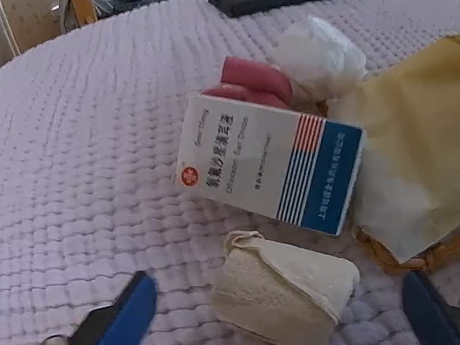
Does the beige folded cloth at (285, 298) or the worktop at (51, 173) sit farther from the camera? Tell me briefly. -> Looks like the worktop.
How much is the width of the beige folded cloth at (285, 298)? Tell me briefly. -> 4.1 centimetres wide.
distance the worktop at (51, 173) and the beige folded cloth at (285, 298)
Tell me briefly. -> 15.6 centimetres
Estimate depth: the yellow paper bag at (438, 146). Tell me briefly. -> Roughly 11.9 centimetres.
